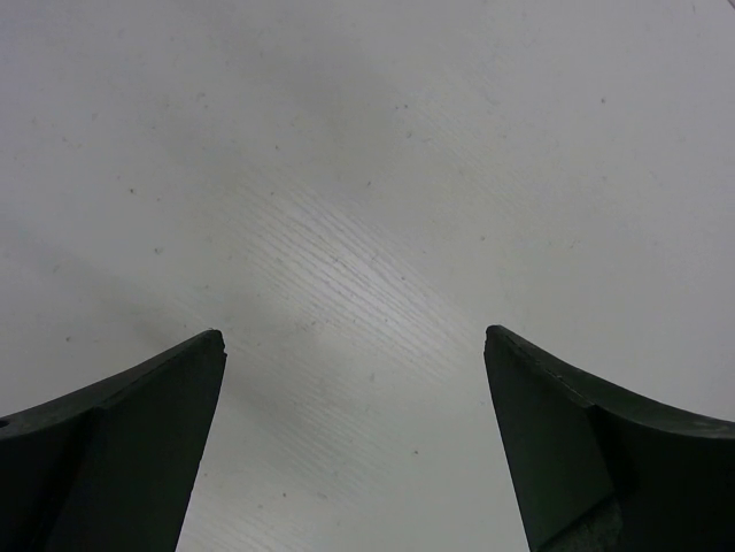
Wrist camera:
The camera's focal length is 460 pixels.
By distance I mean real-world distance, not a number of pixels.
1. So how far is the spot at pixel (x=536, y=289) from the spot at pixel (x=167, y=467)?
About 0.274 m
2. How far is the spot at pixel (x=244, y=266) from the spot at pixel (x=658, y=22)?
About 0.383 m
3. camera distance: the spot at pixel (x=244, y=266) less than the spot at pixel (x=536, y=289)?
Yes
